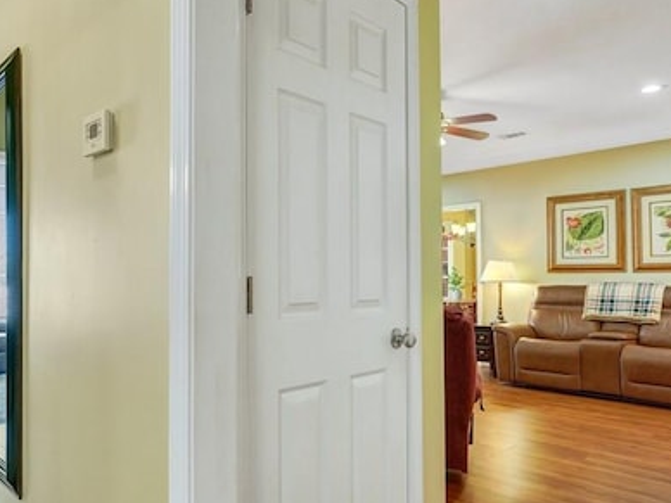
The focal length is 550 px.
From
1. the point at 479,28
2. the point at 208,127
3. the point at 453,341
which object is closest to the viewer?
the point at 208,127

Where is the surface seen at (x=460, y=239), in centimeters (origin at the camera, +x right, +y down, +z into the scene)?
(187, -17, 887)

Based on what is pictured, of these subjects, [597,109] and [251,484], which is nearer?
[251,484]

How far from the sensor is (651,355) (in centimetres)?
516

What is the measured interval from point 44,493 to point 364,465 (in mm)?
1025

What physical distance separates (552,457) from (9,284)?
3.21 metres

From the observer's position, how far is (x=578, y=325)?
6.00 metres

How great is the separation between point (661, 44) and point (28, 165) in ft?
12.7

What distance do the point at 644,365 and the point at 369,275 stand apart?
4.35m

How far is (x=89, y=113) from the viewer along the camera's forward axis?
1510mm

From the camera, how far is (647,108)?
5262 millimetres

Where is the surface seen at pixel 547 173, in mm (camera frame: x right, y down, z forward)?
(2338, -866, 6705)

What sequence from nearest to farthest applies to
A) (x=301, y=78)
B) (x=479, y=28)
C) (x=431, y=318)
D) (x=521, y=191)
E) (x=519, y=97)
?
1. (x=301, y=78)
2. (x=431, y=318)
3. (x=479, y=28)
4. (x=519, y=97)
5. (x=521, y=191)

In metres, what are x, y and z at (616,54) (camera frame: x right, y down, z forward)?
(1.83, -1.30, 4.06)

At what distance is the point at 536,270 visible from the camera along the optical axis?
6732 mm

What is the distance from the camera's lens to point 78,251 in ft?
4.99

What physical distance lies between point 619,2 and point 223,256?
10.1 ft

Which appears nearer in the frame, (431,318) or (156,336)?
(156,336)

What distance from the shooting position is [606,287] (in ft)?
19.6

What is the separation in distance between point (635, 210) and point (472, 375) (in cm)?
393

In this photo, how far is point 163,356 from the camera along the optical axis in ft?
3.93

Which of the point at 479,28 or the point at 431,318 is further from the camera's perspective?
the point at 479,28

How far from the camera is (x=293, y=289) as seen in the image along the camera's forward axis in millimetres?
1457
